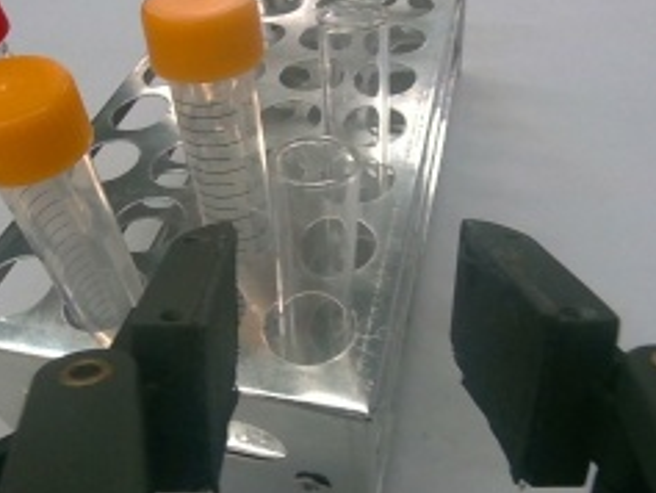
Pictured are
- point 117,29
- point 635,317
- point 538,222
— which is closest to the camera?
point 635,317

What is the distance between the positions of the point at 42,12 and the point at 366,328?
39.6cm

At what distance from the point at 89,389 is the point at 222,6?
0.069m

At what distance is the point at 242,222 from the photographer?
0.132m

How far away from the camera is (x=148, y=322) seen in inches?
2.90

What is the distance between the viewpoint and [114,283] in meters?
0.119

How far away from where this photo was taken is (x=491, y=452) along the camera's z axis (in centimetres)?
17.8

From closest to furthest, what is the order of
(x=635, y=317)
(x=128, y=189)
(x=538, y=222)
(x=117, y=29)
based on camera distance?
(x=128, y=189), (x=635, y=317), (x=538, y=222), (x=117, y=29)

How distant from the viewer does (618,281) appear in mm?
220

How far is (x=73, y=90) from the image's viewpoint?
3.72 inches

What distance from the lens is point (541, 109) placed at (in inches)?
11.66

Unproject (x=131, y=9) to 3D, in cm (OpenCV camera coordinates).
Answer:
(-13.1, -15.7, 40.3)

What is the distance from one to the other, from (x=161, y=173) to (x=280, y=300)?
5.9 cm

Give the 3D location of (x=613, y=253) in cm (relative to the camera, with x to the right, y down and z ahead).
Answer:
(10.7, 0.3, 23.0)

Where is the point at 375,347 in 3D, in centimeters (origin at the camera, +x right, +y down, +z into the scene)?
(0.9, 2.0, 12.0)

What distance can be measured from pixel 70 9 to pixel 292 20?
0.266m

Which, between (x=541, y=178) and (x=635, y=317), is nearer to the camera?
(x=635, y=317)

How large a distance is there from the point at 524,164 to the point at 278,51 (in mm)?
125

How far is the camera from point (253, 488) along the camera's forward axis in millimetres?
148

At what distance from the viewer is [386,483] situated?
17.3 centimetres

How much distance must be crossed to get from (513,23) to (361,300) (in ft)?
0.933

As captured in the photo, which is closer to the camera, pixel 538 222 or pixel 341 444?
pixel 341 444

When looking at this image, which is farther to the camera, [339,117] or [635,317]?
[635,317]
